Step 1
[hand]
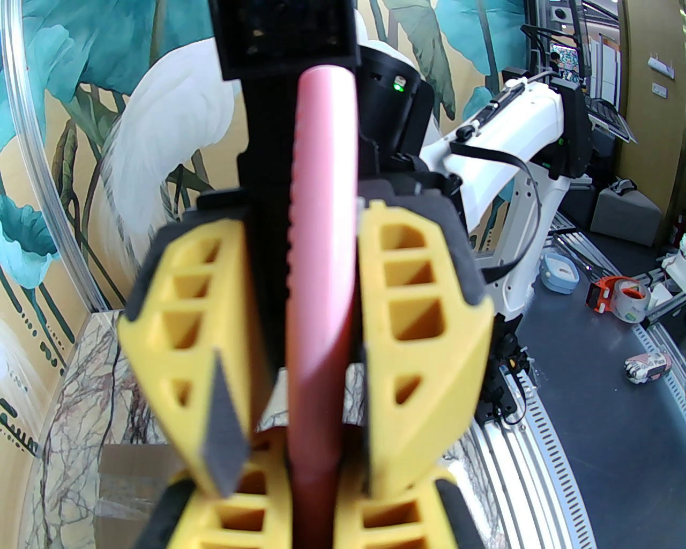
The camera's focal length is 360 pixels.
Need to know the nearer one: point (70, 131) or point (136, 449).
Point (136, 449).

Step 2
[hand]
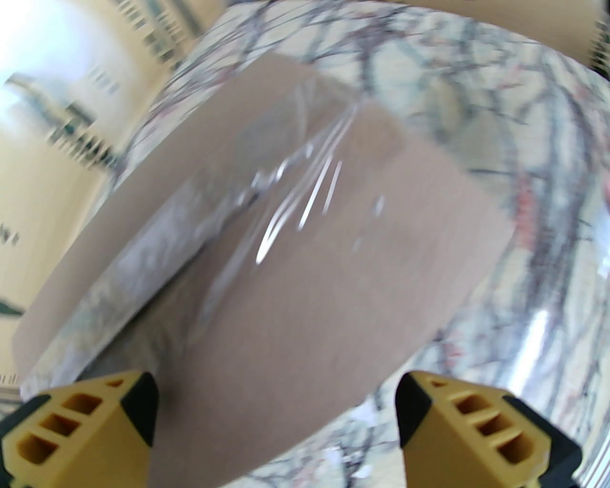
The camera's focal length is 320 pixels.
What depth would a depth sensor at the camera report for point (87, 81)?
About 0.340 meters.

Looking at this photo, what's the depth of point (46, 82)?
About 0.284 meters.

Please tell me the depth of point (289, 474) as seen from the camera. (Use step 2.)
About 0.209 meters.

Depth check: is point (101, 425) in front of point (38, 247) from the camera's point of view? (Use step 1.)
Yes.

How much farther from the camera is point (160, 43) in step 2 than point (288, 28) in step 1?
0.337 meters.

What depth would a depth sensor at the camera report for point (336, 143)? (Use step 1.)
About 0.067 meters.

